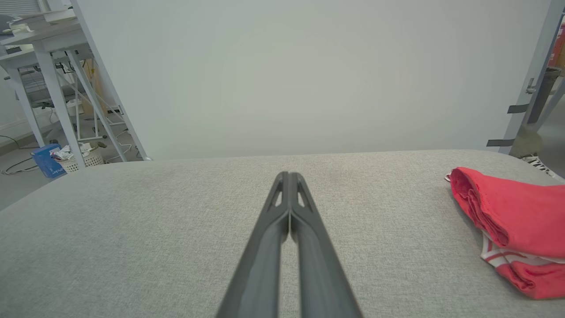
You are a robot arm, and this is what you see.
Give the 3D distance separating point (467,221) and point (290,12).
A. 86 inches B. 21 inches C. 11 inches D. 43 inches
B
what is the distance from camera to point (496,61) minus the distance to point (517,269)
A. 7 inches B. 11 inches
B
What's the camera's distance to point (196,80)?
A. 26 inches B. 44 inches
A
